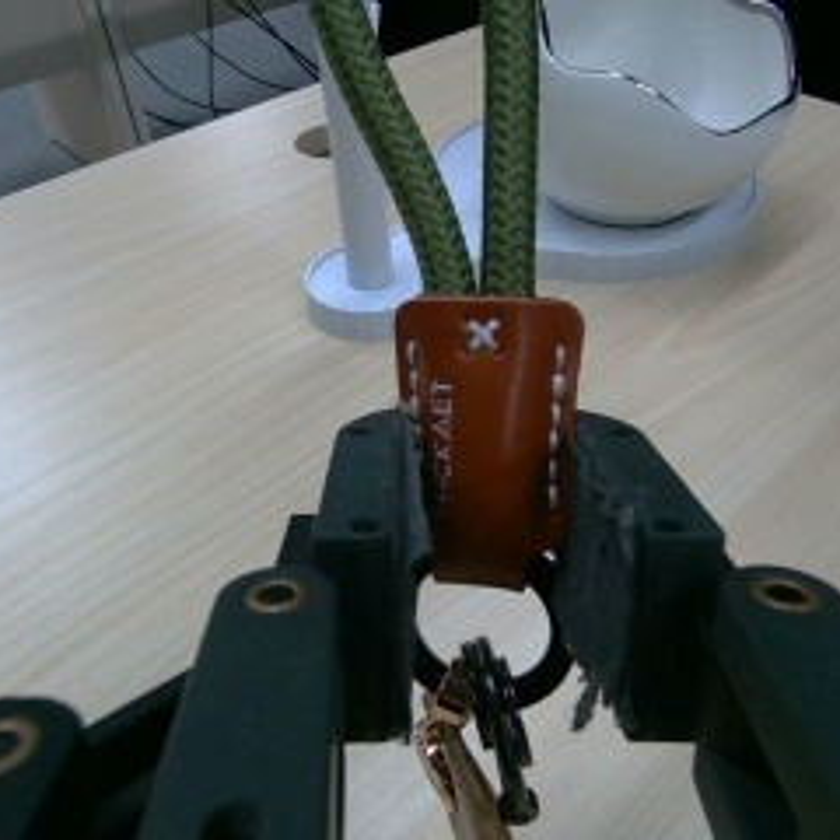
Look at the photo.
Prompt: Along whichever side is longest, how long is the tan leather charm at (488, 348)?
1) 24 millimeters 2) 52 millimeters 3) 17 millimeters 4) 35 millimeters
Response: 4)

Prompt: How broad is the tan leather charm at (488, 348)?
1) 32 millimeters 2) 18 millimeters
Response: 2)

